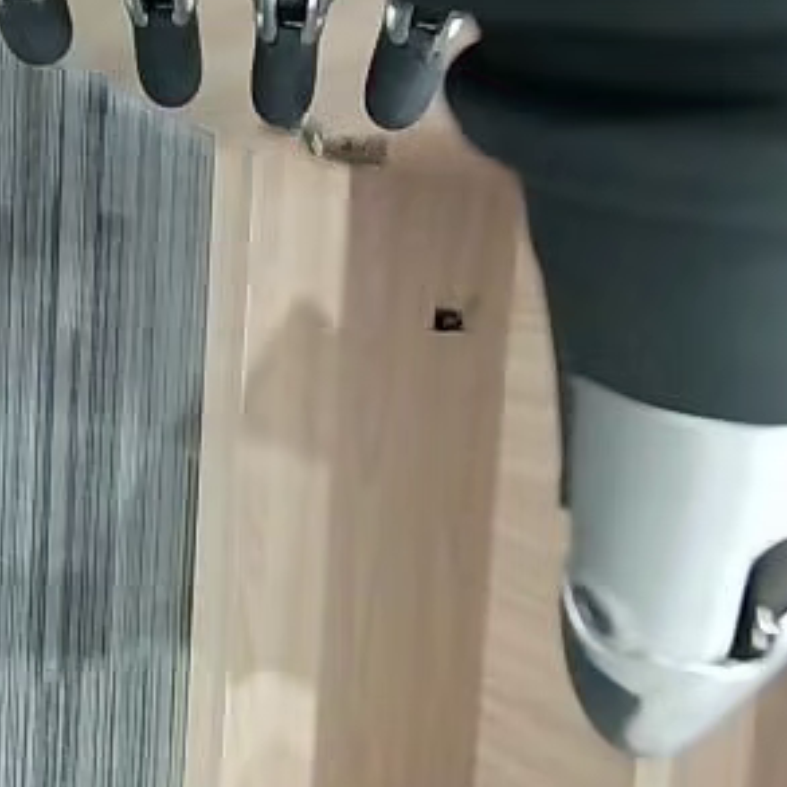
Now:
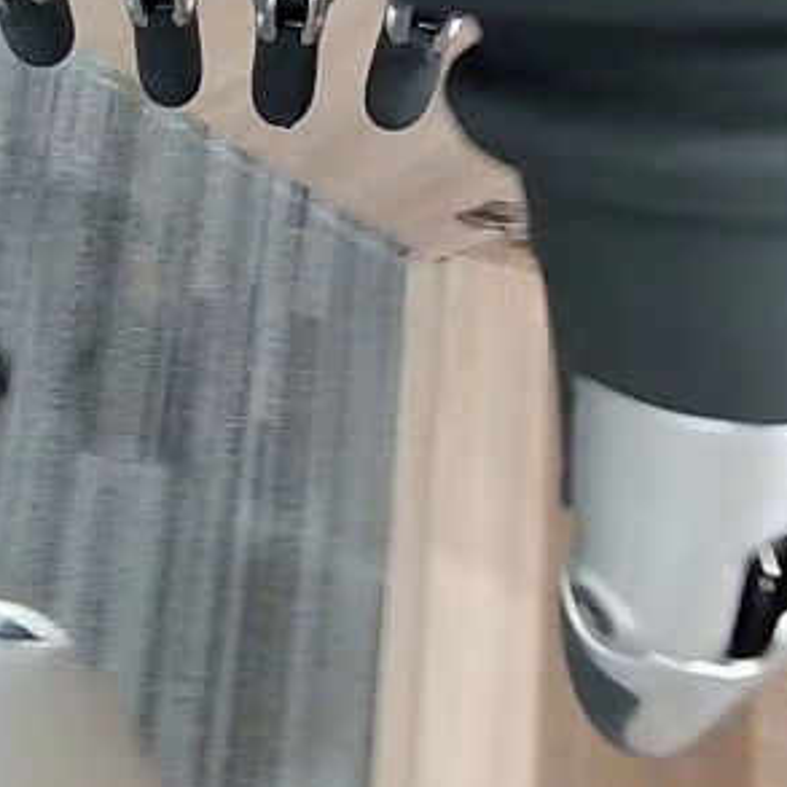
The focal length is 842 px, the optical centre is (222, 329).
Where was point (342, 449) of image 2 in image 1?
[153, 346]
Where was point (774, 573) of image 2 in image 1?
on the gripper
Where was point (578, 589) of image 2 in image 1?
on the gripper
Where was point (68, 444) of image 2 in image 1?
out of view
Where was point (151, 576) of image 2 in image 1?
out of view
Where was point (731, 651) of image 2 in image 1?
on the gripper
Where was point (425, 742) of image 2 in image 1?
[236, 601]
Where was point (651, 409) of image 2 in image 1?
on the gripper
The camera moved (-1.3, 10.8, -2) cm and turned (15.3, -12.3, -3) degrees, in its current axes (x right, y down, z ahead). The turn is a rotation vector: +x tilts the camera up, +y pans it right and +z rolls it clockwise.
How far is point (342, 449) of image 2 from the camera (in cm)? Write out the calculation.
Same point in image 1: (153, 346)
Lens distortion: small
Without the rotation = (153, 346) rotated by (-15.3, 12.3, 3) degrees = (330, 580)
Disparity in y = 580 - 449 = 131 px
Pixels from centre = 580 - 329 = 251 px
Depth = (focal length * move down - pixels from centre * move ahead) / disparity = (842 * 10.8 - 251 * (-2)) / 131 = (9093.6 - (-502)) / 131 = 9595.6 / 131 = 73.2 cm
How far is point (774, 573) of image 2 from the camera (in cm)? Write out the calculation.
Same point in image 1: it moves with the camera, so can't triangulate
Depth: about 7.2 cm
